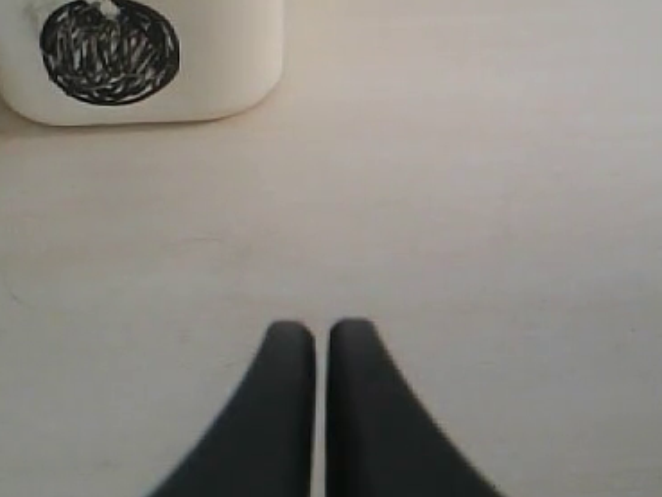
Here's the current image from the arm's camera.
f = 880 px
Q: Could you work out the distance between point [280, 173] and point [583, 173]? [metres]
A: Roughly 0.15 metres
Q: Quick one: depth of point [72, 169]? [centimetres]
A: Roughly 45 centimetres
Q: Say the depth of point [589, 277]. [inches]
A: Roughly 15 inches
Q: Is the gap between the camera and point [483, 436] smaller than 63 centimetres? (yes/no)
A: Yes
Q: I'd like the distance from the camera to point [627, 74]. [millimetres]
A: Roughly 508 millimetres
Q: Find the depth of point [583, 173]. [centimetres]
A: Roughly 44 centimetres
